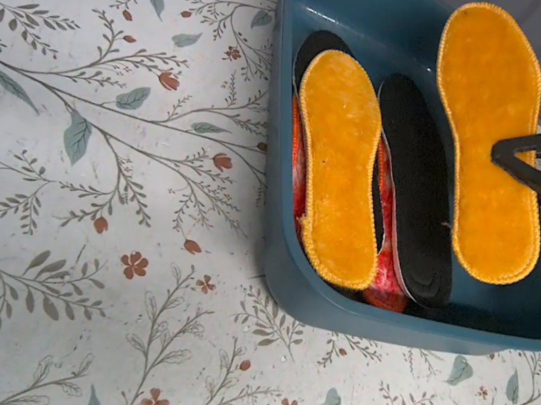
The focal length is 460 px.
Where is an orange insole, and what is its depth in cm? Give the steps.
Pixel: (489, 74)
Endpoints: (485, 3), (501, 284)
Size in the image = sqrt((501 - 485)^2 + (284 - 3)^2) = 281 px
Physical size: about 22.1 cm
Depth = focal length * physical size / size in the image = 460 * 22.1 / 281 = 36.2 cm
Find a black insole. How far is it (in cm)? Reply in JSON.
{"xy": [420, 178], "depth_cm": 41.1}
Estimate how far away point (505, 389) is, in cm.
39.5
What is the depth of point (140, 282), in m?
0.283
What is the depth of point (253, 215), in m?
0.344
